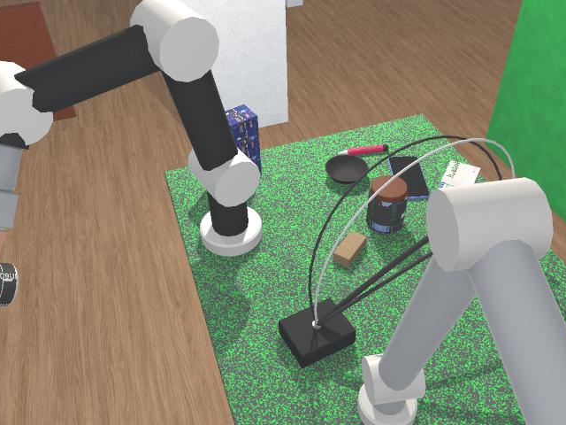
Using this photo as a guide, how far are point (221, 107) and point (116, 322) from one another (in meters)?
1.502

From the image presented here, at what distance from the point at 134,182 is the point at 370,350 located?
211.0 cm

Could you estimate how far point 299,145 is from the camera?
1.470m

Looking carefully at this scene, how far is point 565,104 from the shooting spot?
239.7 cm

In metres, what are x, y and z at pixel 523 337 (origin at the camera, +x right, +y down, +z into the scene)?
(0.181, 0.094, 0.426)

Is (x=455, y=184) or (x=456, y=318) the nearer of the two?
(x=456, y=318)

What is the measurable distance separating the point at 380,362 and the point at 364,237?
0.407 meters

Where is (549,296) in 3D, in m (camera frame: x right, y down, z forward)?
(0.206, 0.065, 0.438)

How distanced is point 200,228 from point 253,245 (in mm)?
122

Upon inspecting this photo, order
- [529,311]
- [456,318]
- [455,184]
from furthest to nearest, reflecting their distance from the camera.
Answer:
1. [455,184]
2. [456,318]
3. [529,311]

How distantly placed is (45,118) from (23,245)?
186.2 centimetres

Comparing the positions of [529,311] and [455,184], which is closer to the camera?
[529,311]

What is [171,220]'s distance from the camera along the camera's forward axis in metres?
2.656

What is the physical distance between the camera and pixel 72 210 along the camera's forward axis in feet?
8.945

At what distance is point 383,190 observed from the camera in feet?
3.828

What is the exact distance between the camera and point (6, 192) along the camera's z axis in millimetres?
895

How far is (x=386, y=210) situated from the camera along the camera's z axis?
3.840ft

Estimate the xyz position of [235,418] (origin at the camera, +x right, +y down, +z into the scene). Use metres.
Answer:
(-0.078, 0.340, 0.923)

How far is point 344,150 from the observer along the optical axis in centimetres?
142.2

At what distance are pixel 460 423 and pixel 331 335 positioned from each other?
25.0 centimetres

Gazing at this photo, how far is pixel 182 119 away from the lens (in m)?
0.980

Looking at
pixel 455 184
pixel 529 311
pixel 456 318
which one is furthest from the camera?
pixel 455 184
